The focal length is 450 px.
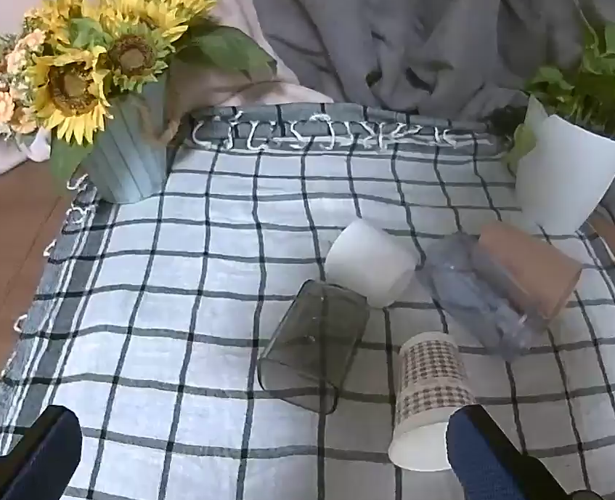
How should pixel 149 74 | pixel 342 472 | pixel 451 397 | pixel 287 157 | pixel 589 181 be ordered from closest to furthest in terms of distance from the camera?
pixel 451 397
pixel 342 472
pixel 149 74
pixel 589 181
pixel 287 157

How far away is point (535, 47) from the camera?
535 mm

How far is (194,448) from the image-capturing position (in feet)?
1.030

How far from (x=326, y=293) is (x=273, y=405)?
101mm

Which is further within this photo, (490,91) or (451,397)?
(490,91)

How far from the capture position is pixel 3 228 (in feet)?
1.657

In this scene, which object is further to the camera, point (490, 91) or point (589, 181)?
point (490, 91)

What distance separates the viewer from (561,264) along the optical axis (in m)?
0.374

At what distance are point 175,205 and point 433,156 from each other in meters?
0.361

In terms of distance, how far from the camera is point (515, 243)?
40.6 cm

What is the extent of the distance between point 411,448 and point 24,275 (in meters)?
0.445

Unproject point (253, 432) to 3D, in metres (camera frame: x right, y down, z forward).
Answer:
(-0.040, 0.143, 0.327)

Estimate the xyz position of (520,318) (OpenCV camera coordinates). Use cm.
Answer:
(18.1, 5.4, 34.3)

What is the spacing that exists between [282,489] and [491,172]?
0.503 metres

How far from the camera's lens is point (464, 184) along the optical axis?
573 millimetres

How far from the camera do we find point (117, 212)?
0.517 meters

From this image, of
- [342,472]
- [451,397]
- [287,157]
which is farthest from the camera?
[287,157]

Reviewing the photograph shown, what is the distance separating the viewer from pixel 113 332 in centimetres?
38.7

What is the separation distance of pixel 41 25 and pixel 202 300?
0.320 m

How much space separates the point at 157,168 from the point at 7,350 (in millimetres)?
283

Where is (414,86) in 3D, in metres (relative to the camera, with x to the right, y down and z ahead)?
(0.158, -0.238, 0.606)

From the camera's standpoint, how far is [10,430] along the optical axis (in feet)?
0.994

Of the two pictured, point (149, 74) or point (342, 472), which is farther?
point (149, 74)
